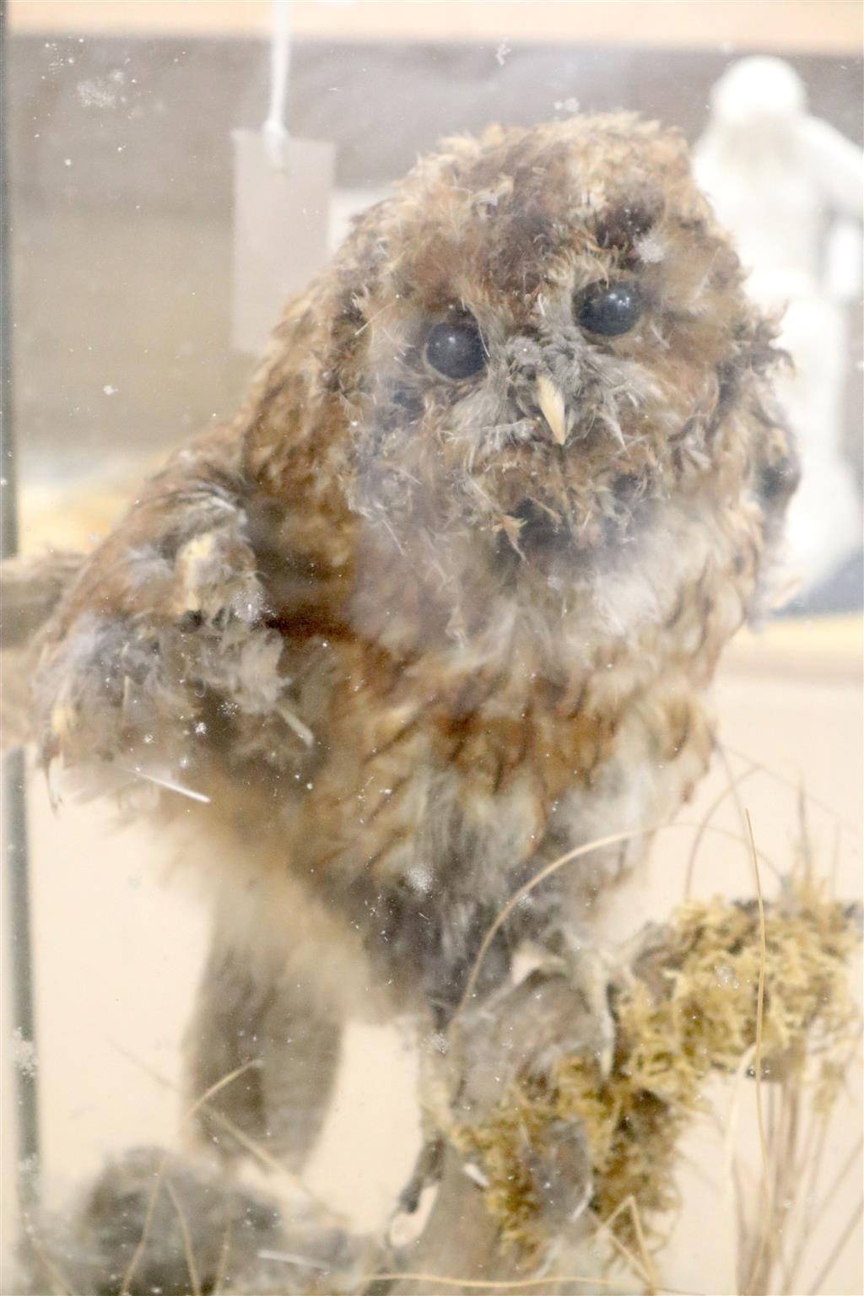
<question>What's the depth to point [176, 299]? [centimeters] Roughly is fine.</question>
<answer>Roughly 44 cm.</answer>
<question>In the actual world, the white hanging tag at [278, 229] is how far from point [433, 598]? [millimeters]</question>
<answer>Somewhere around 135 mm.</answer>
